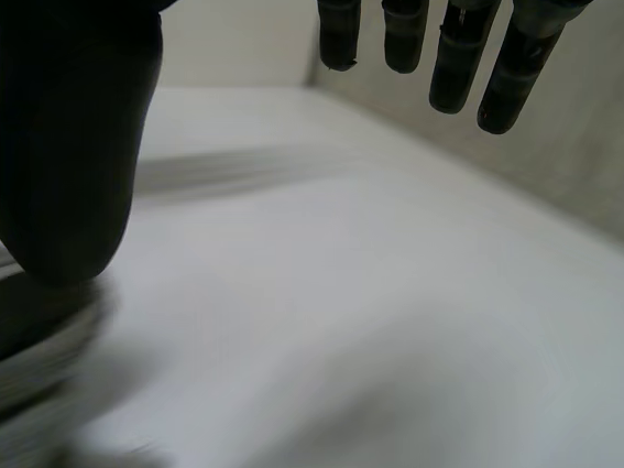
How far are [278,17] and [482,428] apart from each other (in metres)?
0.773

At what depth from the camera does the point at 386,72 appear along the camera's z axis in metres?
0.823

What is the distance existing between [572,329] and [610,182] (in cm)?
28.3

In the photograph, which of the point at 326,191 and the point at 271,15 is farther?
the point at 271,15

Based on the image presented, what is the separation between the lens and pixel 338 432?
0.925 feet

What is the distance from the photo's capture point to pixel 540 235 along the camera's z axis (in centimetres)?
57.3

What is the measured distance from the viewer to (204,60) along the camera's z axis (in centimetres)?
76.8

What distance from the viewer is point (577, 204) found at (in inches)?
24.56

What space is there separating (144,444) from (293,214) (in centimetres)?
28.9

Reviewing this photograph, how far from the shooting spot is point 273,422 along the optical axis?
27.9 centimetres

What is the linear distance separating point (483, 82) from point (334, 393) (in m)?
0.586

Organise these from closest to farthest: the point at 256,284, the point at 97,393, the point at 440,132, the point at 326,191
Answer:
1. the point at 97,393
2. the point at 256,284
3. the point at 326,191
4. the point at 440,132

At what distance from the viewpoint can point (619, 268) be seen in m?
0.539

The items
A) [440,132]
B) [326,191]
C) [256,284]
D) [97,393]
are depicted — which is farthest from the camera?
[440,132]

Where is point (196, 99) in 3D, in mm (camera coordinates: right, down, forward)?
(-197, -229, 734)

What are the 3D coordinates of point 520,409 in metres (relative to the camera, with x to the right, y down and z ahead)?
(0.158, 0.133, 0.328)

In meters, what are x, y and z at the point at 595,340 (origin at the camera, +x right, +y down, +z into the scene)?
(0.275, 0.104, 0.414)

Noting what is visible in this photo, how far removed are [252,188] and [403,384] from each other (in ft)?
0.958

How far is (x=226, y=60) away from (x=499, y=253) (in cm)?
59.1

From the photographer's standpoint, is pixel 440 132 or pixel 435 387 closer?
pixel 435 387

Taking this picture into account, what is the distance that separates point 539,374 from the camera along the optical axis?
1.185 feet

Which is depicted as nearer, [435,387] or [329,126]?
[435,387]

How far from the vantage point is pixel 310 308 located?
0.369 m
